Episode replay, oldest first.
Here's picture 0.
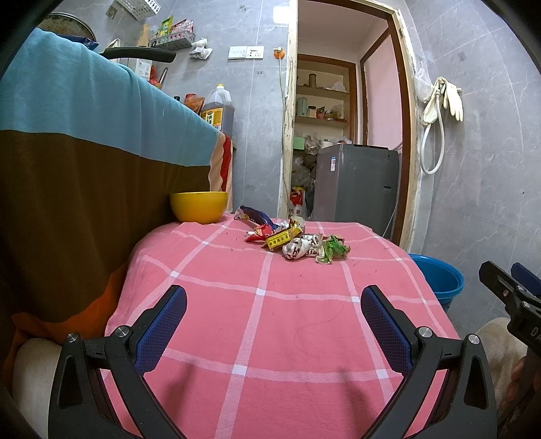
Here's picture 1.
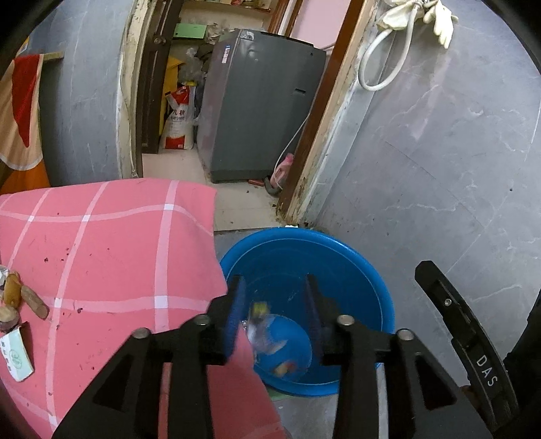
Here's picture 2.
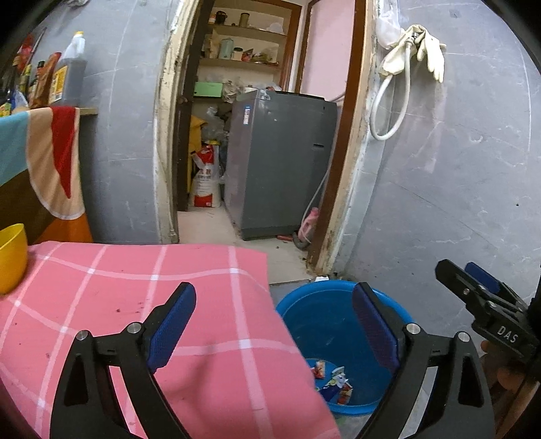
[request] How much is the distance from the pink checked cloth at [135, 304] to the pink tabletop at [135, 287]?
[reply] 3 cm
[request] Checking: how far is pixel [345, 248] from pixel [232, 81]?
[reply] About 168 cm.
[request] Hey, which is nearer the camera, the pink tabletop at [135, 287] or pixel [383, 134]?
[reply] That would be the pink tabletop at [135, 287].
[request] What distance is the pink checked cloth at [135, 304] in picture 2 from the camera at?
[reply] The pink checked cloth at [135, 304] in picture 2 sits about 19 cm away.
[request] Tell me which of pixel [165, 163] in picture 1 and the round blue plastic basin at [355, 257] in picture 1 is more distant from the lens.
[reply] Pixel [165, 163] in picture 1.
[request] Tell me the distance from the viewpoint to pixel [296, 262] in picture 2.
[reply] Depth: 113 cm.
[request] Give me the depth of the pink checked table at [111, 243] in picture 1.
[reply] Roughly 15 cm from the viewpoint.
